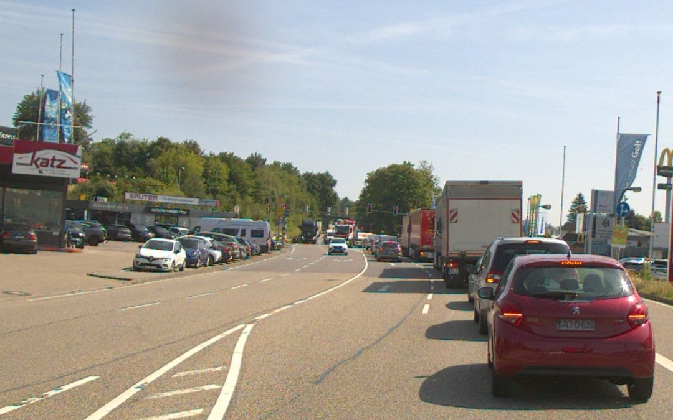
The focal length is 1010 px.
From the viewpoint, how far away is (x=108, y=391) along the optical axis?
1072 centimetres

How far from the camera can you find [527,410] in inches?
378

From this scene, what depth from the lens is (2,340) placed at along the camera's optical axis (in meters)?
16.2

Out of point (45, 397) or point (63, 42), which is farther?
point (63, 42)

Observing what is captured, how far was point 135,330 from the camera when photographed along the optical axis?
18.0 m

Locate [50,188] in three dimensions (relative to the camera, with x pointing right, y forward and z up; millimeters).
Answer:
(-14940, 53497, 1054)

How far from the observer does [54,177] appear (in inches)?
1904

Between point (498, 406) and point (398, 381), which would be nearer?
point (498, 406)

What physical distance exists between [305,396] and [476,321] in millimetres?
10932

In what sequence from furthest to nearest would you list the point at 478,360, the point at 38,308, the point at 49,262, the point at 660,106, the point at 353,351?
1. the point at 49,262
2. the point at 660,106
3. the point at 38,308
4. the point at 353,351
5. the point at 478,360

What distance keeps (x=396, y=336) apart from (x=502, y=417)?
824 centimetres

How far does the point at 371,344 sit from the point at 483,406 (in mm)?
6151

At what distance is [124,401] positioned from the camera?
9.96 metres

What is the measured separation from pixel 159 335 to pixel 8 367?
4569 mm

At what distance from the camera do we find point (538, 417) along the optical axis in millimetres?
9187

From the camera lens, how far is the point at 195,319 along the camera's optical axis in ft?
67.5

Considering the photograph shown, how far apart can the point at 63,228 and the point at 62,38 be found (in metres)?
13.2

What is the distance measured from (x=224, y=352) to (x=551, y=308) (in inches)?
234

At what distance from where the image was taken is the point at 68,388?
10804 millimetres

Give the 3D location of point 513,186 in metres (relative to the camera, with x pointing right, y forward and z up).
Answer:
(6.05, 34.21, 0.75)

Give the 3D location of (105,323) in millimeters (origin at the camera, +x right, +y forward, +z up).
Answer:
(-4398, 19356, -2069)

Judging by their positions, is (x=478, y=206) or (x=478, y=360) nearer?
(x=478, y=360)

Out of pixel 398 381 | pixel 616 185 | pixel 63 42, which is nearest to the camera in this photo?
pixel 398 381
